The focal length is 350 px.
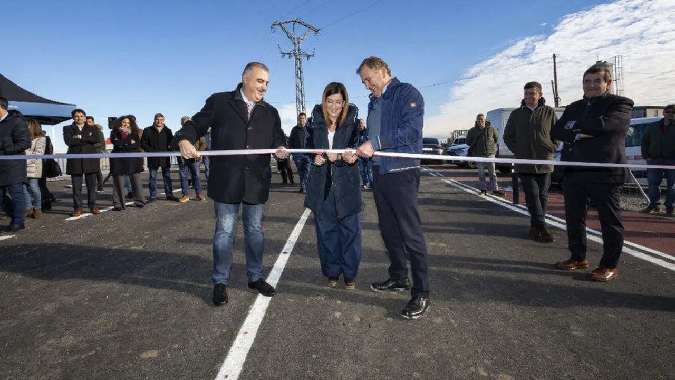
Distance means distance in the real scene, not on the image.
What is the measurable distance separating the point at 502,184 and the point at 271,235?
31.9ft

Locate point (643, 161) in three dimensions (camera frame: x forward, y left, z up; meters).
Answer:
(9.11, -7.90, 0.74)

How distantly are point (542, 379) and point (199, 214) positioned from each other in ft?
21.9

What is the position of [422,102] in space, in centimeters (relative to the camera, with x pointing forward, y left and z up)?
(295, -71, 73)

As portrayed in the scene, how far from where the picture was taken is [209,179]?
3.27 meters

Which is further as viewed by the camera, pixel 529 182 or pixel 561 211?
pixel 561 211

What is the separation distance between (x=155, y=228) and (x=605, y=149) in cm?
654

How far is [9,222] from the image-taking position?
6.82 m

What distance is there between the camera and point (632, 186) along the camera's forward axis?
380 inches

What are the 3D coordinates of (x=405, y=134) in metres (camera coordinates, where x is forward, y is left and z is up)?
(2.86, -0.55, 0.45)

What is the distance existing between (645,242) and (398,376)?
16.1ft

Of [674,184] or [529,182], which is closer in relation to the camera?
[529,182]

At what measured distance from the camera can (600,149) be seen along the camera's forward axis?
364cm

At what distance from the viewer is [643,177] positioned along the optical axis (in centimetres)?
889

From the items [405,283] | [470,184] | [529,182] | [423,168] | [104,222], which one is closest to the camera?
[405,283]

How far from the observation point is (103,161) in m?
22.7

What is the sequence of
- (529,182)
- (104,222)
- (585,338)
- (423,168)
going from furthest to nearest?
(423,168)
(104,222)
(529,182)
(585,338)

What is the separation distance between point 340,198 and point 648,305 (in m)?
2.81

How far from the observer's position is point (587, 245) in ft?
16.1

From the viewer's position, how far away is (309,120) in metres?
3.58

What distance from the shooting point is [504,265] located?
162 inches

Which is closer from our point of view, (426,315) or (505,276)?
(426,315)

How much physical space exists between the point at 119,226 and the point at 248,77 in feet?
15.2
